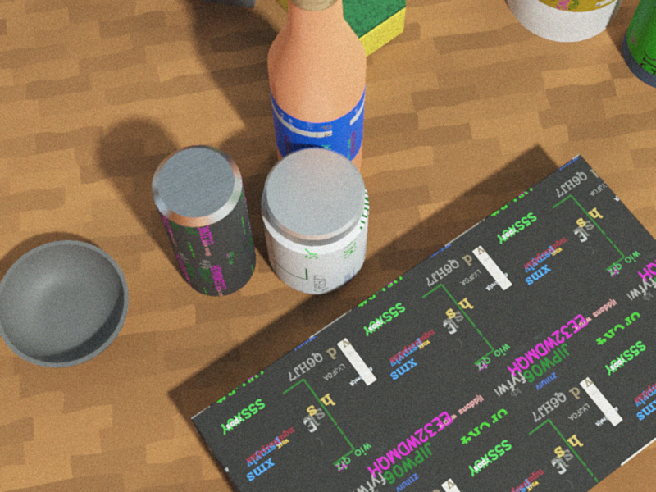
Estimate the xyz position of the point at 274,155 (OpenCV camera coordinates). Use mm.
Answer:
(-39, -66, 802)

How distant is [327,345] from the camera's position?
0.696 m

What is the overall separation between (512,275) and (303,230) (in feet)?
0.468

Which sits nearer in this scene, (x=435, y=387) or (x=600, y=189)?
(x=435, y=387)

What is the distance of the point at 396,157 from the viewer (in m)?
0.800

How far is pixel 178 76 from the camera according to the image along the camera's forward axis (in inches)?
32.53

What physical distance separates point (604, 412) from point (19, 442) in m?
0.377

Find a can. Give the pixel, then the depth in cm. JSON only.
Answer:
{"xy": [206, 218], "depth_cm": 64.0}

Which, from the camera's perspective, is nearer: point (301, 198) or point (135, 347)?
point (301, 198)

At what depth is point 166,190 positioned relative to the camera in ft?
2.117

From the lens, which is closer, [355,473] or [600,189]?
[355,473]

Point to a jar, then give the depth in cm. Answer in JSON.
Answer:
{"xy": [315, 220], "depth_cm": 67.4}

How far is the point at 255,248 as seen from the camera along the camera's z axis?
30.54 inches

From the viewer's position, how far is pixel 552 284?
710 mm

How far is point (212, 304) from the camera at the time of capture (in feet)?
2.495

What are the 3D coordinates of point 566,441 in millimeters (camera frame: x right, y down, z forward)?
(145, 119, 673)

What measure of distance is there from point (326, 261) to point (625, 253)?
194 mm

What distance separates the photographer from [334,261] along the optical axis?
70.5 centimetres

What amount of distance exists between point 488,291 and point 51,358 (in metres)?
0.291
